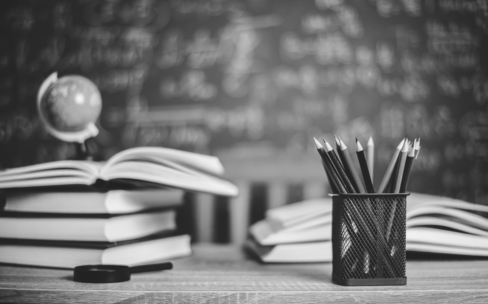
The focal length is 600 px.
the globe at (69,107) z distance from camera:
804 mm
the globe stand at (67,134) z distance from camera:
829 mm
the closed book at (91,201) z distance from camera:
708 mm
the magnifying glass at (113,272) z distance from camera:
636 mm
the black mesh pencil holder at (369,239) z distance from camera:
632 mm
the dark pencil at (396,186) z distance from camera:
645 mm
